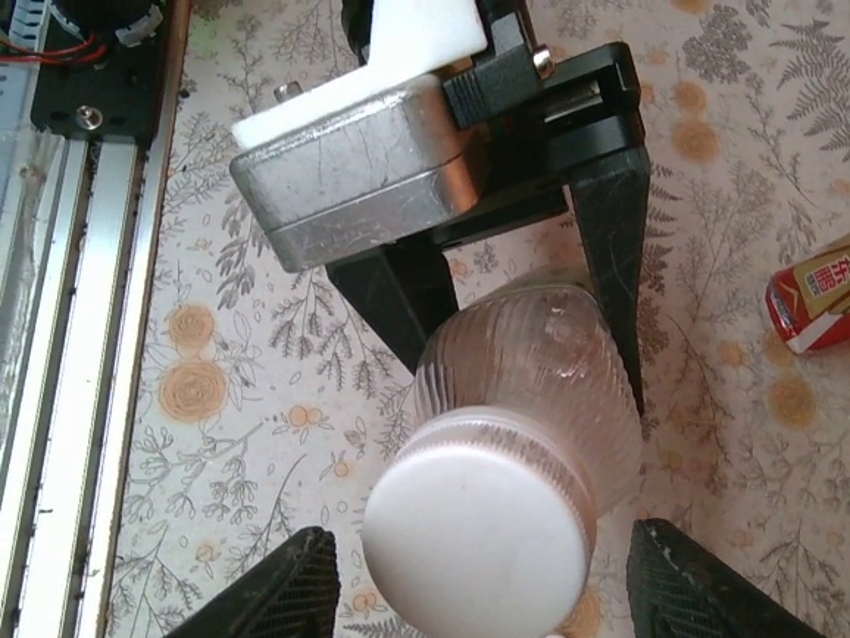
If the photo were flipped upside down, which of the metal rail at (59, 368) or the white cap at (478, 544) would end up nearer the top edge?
the white cap
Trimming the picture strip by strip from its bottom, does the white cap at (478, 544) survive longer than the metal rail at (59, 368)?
no
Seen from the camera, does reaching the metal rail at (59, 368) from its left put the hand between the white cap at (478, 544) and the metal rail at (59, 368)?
no
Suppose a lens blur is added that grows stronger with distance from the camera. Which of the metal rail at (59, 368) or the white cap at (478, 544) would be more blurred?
the metal rail
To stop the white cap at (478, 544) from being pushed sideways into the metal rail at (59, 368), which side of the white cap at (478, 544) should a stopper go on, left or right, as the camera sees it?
left
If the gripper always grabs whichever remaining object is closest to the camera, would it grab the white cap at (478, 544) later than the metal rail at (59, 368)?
no
